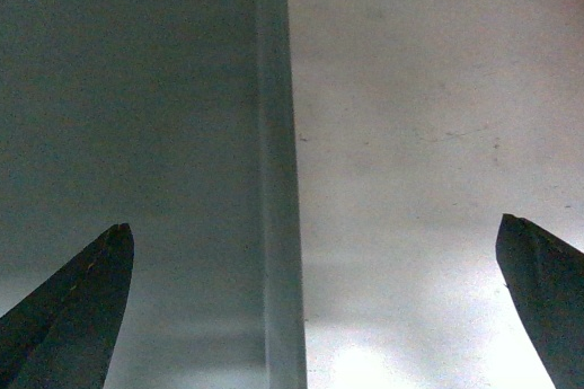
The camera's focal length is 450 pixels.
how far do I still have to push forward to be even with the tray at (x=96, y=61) ~5.4 centimetres.
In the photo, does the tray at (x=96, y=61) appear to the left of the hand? Yes.
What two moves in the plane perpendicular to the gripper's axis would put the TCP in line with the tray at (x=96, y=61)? Left by 6.4 centimetres; up by 2.0 centimetres.
